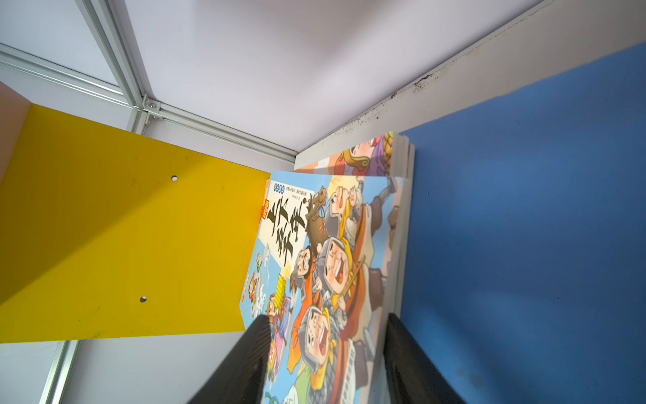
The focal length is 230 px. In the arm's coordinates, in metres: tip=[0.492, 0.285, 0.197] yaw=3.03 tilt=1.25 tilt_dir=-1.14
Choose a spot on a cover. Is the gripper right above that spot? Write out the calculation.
Cover: pixel (319, 281)
Where the gripper would land: (363, 328)
Error right in the image: about -0.038 m
Error up in the image: about 0.025 m
Image right, in the arm's axes = (cos(yaw), sin(yaw)) = (cos(3.03), sin(3.03)) = (-0.994, 0.111)
Image up, in the arm's axes = (-sin(yaw), cos(yaw)) = (-0.111, -0.994)
Move = error right * image right + error up * image up = -0.038 * (-0.994, 0.111) + 0.025 * (-0.111, -0.994) = (0.035, -0.029) m
Target = tip + move = (0.492, 0.285) + (0.035, -0.029) = (0.527, 0.256) m
Length of the move = sqrt(0.035^2 + (-0.029)^2) = 0.045 m
Lined up (within 0.02 m)? 0.045 >= 0.02, so no
